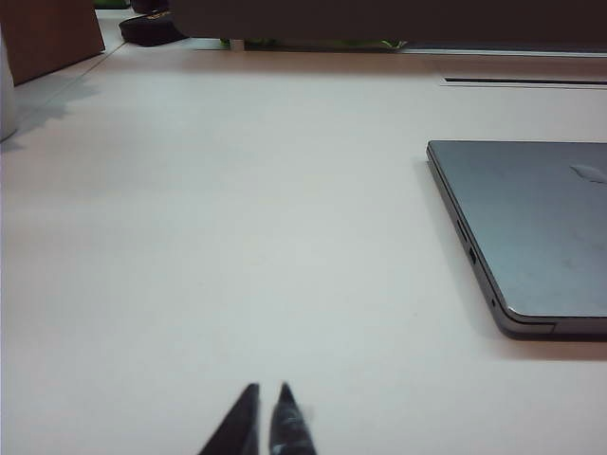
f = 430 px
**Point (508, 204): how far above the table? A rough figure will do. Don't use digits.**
Nineteen millimetres.

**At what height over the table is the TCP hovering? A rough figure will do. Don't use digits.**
One hundred nineteen millimetres.

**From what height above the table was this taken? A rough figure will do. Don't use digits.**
Two hundred seven millimetres.

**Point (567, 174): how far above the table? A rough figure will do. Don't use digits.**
Twenty millimetres.

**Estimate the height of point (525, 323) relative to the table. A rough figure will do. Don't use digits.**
Sixteen millimetres.

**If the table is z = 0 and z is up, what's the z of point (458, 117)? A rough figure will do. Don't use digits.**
Zero millimetres.

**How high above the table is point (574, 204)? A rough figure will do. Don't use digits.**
Nineteen millimetres.

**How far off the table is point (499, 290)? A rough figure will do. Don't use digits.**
Twenty millimetres.

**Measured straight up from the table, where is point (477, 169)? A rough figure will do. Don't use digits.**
Nineteen millimetres.

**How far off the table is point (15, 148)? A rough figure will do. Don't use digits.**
Zero millimetres.

